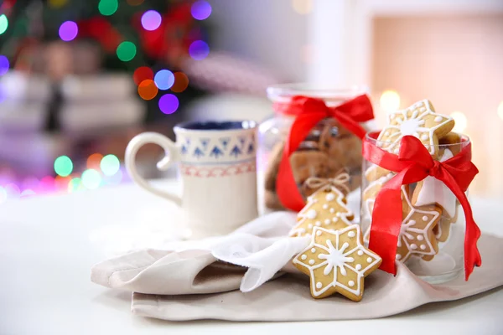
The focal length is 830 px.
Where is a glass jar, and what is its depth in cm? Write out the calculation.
Position in the image: (422, 219)
Edges: (367, 135), (449, 279)
Span in the image = sqrt((449 - 367)^2 + (279 - 135)^2) = 166 px
Physical span: about 13.7 cm
Distance from the camera = focal length * physical span / span in the image = 830 * 13.7 / 166 = 68.5 cm
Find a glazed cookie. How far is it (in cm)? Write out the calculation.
Position in the image: (337, 262)
Edges: (293, 259), (378, 265)
Span in the image = sqrt((378 - 293)^2 + (265 - 259)^2) = 85 px
Physical span: about 6.8 cm
Distance from the camera = focal length * physical span / span in the image = 830 * 6.8 / 85 = 66.4 cm
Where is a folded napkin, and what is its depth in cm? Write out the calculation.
Position in the image: (207, 260)
Edges: (95, 282), (308, 242)
Span in the image = sqrt((308 - 95)^2 + (282 - 242)^2) = 217 px
Physical span: about 17.8 cm
Distance from the camera = focal length * physical span / span in the image = 830 * 17.8 / 217 = 68.1 cm
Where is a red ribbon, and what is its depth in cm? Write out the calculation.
Position in the image: (415, 172)
Edges: (405, 137), (467, 280)
Span in the image = sqrt((467 - 405)^2 + (280 - 137)^2) = 156 px
Physical span: about 12.6 cm
Distance from the camera = focal length * physical span / span in the image = 830 * 12.6 / 156 = 67.0 cm
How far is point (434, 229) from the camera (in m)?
0.687
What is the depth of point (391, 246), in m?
0.678
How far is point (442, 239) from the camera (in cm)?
68.9
